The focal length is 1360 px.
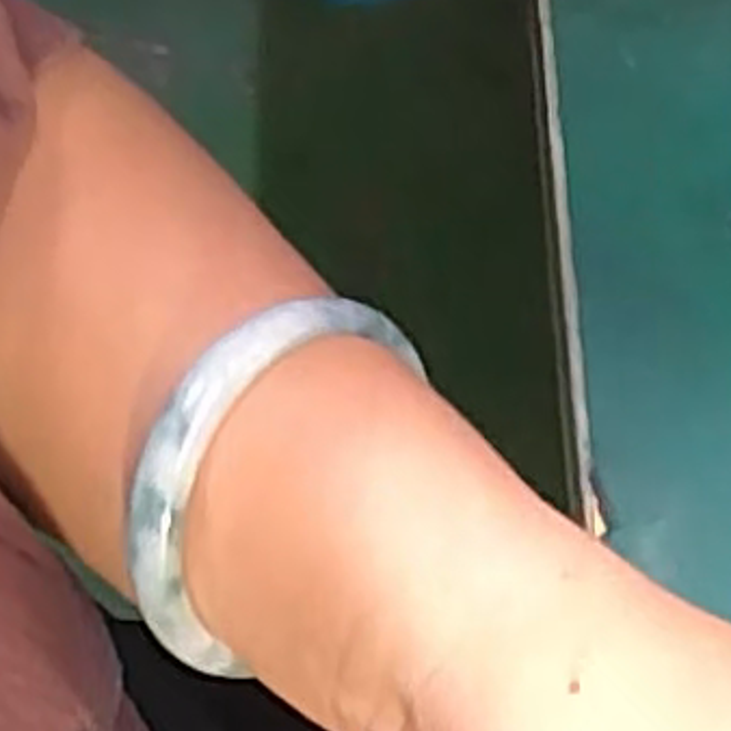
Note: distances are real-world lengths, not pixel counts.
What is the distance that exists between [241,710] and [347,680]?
19.6 cm

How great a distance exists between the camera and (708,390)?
0.27m

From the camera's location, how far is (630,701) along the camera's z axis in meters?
0.17

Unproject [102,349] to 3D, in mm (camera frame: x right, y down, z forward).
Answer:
(-46, -3, 243)

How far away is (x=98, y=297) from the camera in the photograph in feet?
0.81

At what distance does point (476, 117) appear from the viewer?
4.258 feet

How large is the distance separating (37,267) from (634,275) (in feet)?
0.38

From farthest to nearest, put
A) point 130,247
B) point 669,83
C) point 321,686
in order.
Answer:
point 669,83 > point 130,247 > point 321,686

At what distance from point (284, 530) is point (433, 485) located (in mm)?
24

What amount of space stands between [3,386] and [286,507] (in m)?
0.08

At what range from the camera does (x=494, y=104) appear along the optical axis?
1.28m

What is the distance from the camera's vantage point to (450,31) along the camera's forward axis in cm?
123.4

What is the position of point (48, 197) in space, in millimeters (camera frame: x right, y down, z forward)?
(-59, -31, 260)

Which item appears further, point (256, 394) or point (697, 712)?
point (256, 394)

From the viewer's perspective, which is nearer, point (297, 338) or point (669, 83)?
point (297, 338)

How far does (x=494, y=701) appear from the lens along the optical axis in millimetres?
173

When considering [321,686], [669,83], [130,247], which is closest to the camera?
[321,686]

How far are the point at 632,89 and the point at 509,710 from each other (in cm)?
16.6

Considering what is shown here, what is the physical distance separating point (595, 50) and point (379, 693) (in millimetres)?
163

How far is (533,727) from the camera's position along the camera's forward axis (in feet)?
0.56

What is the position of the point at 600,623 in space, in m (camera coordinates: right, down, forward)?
(0.031, 0.034, 0.178)

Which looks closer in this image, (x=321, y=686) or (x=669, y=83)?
(x=321, y=686)

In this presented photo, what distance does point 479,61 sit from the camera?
125.3 cm
